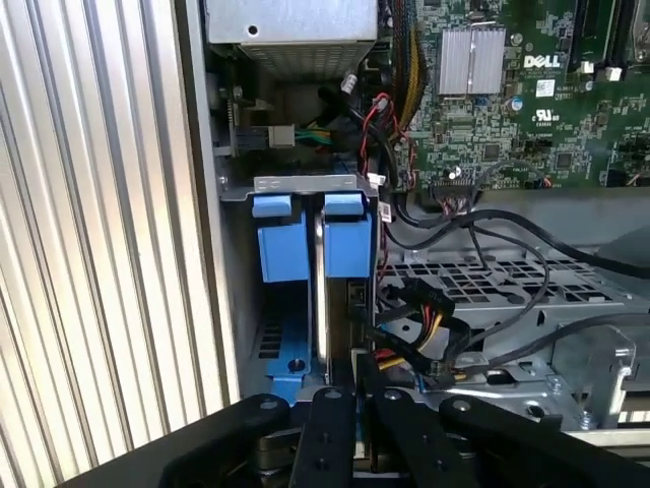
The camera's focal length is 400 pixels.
- How much farther than the point at column 400, row 360 is the point at column 192, row 219 from the camera?
- Approx. 14.3 cm.
- How much farther than the point at column 318, row 56 is the point at column 51, row 37 from the camera?
- Approx. 11.0 cm.
- How much farther than the point at column 208, row 441 is the point at column 17, row 377 from the camera?
- Approx. 28.7 cm.
- How much farther than the disk seen at column 320, row 295 is the point at column 114, row 153 from the camera?
- Approx. 12.1 cm.
- The point at column 114, row 153 from the disk seen at column 320, row 295, distance?
- Approx. 22.8 cm.
- Say how far the point at column 192, row 219 is from the point at column 400, row 360.
- Approx. 22.0 cm.
- If you stretched a string from the point at column 51, row 37 straight to the point at column 208, row 441, how long would it be?
- Approx. 32.8 cm.
